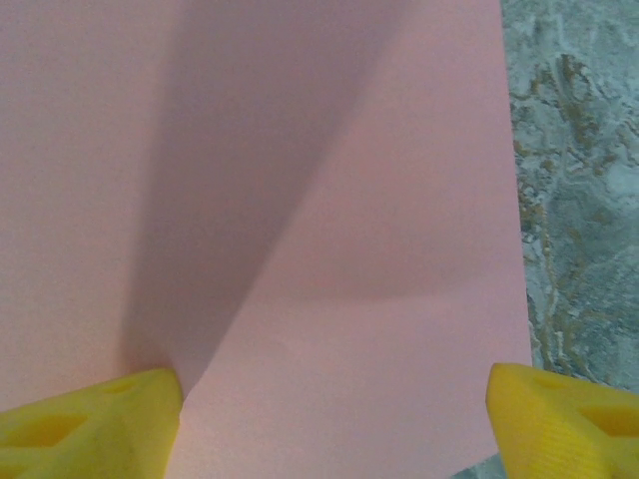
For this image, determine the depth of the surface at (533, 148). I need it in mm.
117
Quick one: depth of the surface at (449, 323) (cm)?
11.6
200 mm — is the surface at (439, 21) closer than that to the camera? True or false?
True.
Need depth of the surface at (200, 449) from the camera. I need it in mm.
99
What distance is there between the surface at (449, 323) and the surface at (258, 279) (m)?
0.059
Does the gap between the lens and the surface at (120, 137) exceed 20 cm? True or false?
False.
